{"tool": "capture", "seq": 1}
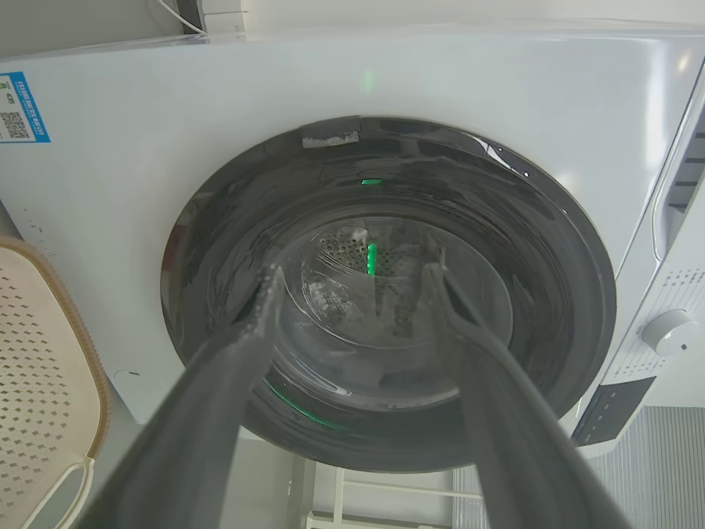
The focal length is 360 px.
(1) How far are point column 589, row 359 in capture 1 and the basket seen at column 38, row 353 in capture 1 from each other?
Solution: 0.621 m
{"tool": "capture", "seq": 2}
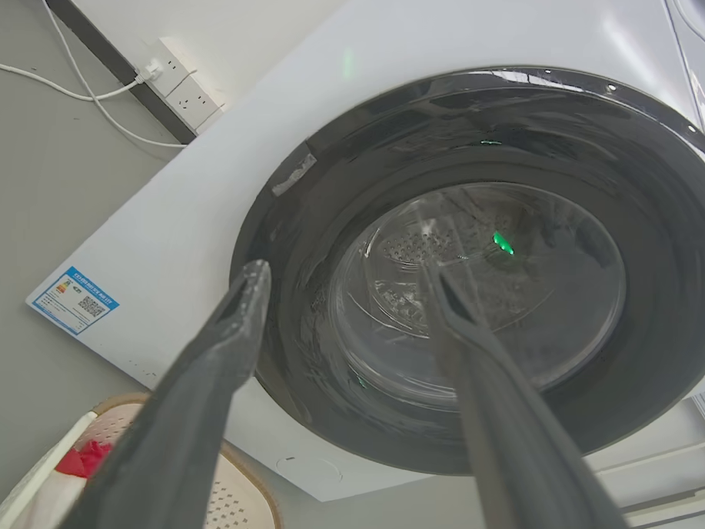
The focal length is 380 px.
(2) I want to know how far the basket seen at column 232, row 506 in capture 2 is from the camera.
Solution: 0.511 m
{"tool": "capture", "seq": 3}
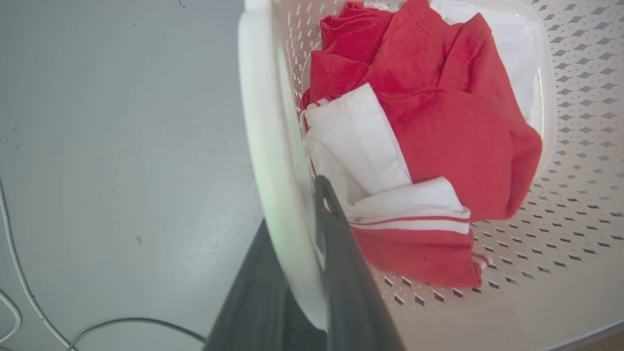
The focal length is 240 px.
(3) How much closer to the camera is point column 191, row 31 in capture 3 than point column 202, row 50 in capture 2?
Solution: 0.484 m
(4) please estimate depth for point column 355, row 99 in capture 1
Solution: 0.298 m
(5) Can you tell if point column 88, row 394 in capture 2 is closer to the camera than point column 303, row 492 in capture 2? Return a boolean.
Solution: true
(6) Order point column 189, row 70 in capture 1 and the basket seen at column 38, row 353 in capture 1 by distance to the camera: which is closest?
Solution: point column 189, row 70 in capture 1
